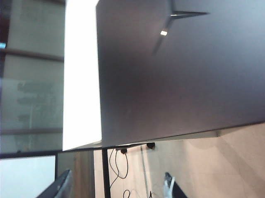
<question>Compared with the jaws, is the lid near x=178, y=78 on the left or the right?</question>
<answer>right</answer>
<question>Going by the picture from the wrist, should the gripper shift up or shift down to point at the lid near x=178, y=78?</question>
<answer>up</answer>
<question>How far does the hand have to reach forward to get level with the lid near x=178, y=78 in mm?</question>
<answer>73</answer>
